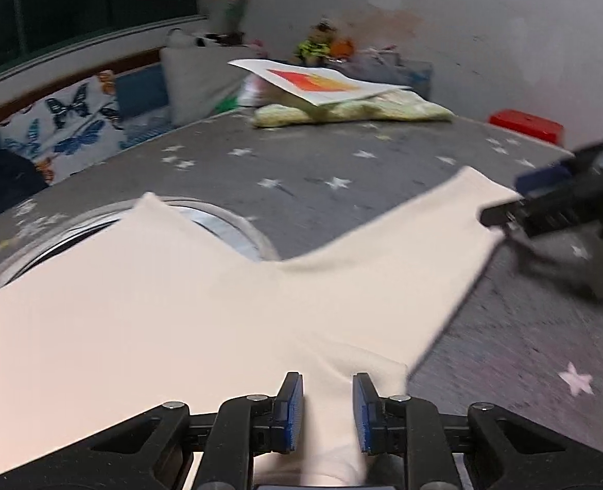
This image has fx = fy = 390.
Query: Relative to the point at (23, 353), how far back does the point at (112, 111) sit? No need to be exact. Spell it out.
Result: One thousand three hundred seventy-six millimetres.
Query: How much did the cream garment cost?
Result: I can't tell the garment's price from a photo.
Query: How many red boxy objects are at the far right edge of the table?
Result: One
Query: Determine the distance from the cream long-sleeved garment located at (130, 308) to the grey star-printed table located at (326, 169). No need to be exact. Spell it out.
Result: Two hundred forty-seven millimetres.
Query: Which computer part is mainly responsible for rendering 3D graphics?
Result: The graphics card (GPU)
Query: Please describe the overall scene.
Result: A cream piece of clothing is spread out on a grey surface printed with pale stars, with black gripper parts at the bottom and another dark gripper at the right. Farther back are a folded yellowish-green cloth with a white sheet on it, some cushions and a pale wall.
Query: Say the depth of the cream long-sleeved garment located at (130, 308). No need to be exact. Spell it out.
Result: Two hundred thirty-eight millimetres.
